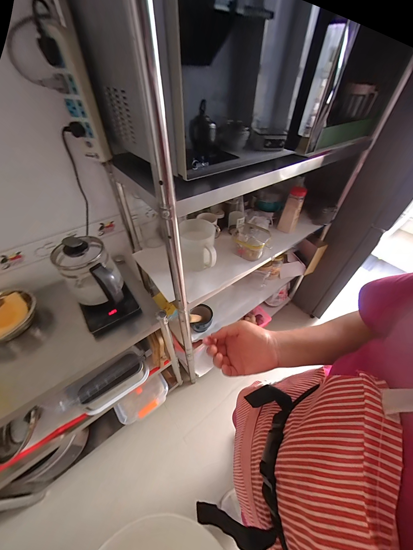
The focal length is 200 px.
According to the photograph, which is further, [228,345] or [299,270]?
[299,270]

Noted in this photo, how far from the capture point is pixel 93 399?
0.730m

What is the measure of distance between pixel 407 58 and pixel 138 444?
2240 millimetres

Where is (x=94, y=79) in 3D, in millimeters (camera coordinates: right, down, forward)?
(-278, -486, 517)

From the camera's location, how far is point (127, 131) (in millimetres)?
498

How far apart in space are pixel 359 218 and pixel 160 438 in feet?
5.595

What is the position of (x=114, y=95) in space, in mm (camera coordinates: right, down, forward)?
(-211, -414, 477)

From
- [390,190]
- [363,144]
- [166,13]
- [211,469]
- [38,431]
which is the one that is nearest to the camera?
[166,13]

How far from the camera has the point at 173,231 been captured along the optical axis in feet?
1.517

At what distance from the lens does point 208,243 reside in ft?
2.310

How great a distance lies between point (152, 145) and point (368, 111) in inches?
45.00

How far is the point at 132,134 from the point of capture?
1.606 ft

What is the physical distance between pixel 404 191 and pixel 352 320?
3.541 ft

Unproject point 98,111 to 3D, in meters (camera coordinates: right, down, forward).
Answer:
(-0.285, -0.434, 0.551)

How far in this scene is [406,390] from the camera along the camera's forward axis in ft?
0.517

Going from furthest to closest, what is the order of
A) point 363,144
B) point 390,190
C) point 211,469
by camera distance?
point 211,469 → point 390,190 → point 363,144

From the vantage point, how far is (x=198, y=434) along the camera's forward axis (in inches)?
47.77

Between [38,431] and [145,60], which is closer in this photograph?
[145,60]

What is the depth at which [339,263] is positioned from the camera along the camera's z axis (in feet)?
4.248

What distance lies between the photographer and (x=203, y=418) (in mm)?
1231

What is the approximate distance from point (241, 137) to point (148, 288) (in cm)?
205.2

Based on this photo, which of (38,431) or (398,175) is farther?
(398,175)

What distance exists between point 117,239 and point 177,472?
1.339 m
